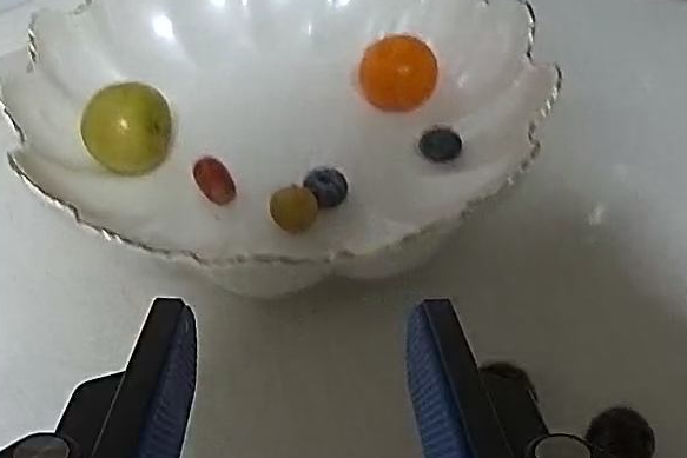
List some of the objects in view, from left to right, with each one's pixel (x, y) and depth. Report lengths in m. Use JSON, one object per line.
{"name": "green fruit", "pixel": [126, 127], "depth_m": 0.360}
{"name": "blueberry", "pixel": [329, 186], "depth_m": 0.354}
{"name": "orange fruit", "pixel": [398, 72], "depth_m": 0.401}
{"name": "blueberry", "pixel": [438, 144], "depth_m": 0.376}

